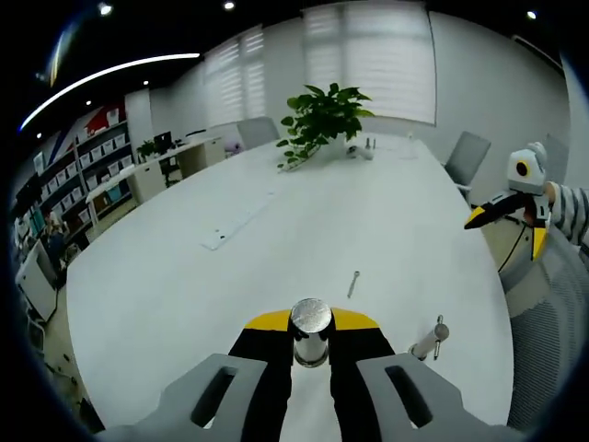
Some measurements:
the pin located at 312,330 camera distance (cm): 9.1
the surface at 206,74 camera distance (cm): 266.1
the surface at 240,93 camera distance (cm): 263.2
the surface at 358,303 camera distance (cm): 25.0
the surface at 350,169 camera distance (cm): 72.7
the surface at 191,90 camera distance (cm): 302.4
